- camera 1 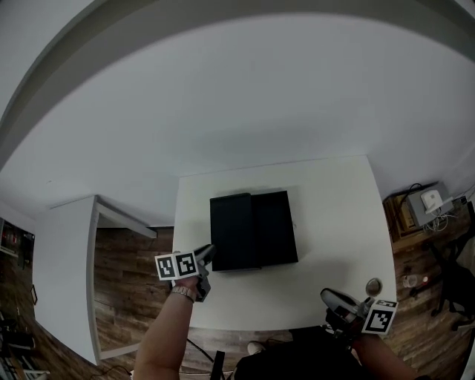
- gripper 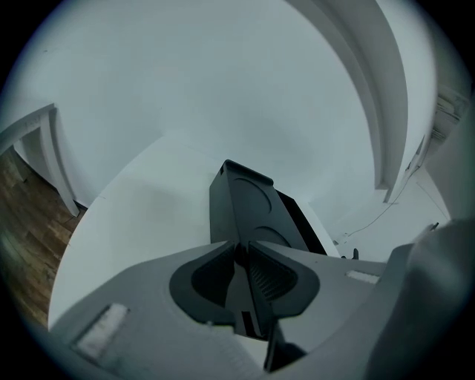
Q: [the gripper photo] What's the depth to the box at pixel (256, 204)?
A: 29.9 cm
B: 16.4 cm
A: B
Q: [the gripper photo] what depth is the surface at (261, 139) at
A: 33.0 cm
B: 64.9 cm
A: A
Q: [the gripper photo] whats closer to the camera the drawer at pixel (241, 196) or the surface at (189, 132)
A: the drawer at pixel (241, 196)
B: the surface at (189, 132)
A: A
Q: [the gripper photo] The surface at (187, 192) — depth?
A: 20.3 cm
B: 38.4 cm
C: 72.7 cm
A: A
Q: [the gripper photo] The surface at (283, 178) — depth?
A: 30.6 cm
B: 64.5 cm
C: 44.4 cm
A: C
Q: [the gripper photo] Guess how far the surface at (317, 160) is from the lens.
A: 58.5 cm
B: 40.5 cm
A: B
